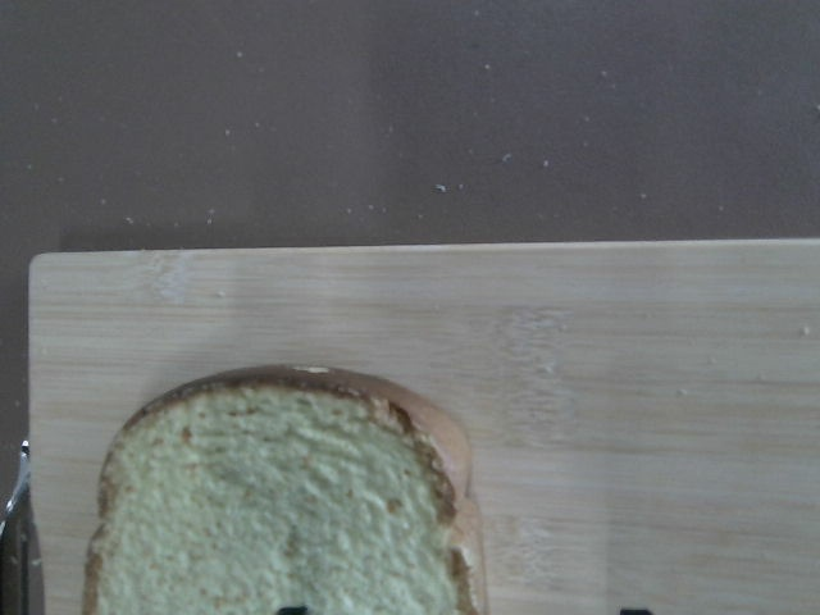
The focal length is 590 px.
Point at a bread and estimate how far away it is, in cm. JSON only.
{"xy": [265, 490], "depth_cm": 15.9}
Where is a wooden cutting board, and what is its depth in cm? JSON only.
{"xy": [631, 385], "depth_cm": 15.6}
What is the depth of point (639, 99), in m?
0.170
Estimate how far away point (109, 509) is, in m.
0.169
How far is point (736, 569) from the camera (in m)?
0.152
